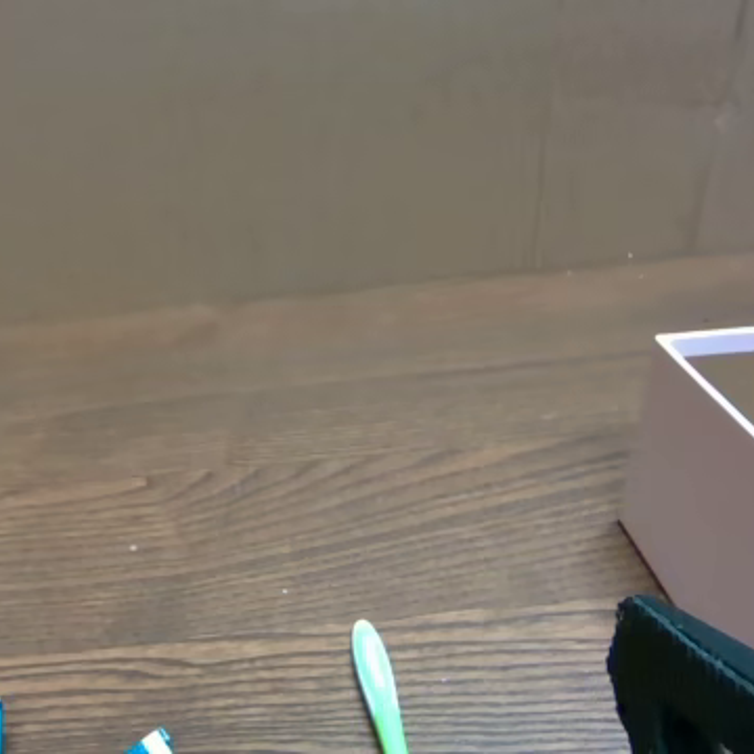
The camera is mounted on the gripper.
Say whether the arm needs to shift left or right to align with the toothbrush.
=> For the toothbrush, it's right.
how far ahead of the gripper tips is the toothbrush along its axis
Roughly is fine.
=> I'd say 133 millimeters.
How should the TCP move vertically in its camera image, up or down, to point straight at the toothbrush?
=> Down, as the camera sees it.
